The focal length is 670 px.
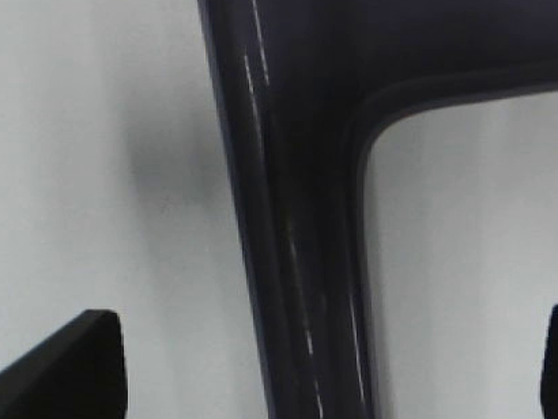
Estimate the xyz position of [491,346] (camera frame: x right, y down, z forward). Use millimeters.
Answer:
(61, 39, 190)

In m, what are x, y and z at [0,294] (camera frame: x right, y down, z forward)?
(-0.073, 0.022, 0.186)

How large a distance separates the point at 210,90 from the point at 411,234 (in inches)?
2.58

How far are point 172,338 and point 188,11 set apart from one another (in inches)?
3.47

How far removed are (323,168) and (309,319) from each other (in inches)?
1.64

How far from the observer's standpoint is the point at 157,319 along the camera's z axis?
18.9cm

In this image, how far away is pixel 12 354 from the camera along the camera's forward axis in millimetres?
193

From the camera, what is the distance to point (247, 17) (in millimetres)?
158

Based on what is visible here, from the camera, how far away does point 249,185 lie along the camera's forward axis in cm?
17.2

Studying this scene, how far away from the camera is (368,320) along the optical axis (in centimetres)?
18.5

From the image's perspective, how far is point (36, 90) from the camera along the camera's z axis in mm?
167

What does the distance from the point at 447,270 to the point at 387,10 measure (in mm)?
72

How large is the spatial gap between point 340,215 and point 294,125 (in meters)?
0.026

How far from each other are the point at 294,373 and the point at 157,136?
7.4 cm

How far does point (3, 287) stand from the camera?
7.30 inches

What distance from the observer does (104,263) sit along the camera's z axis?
0.183 m

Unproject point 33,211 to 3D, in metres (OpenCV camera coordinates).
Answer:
(-0.062, 0.000, 0.178)

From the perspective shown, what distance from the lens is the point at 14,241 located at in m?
0.180
